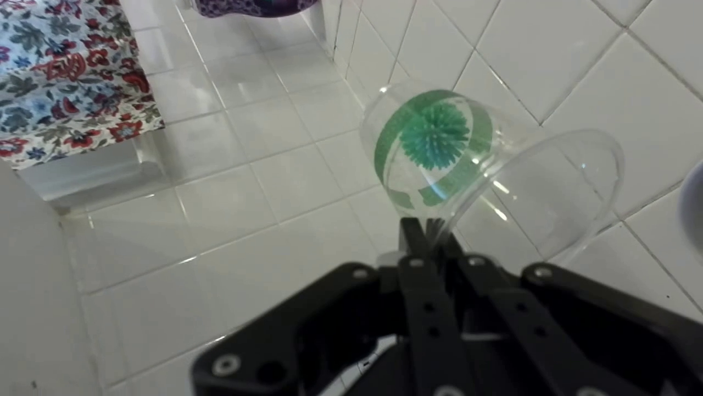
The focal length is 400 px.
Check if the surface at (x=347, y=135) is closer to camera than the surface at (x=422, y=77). no
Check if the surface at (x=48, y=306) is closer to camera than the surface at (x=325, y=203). yes
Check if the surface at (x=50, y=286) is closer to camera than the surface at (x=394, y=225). yes
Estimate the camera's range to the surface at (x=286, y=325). Around 9.7 cm.
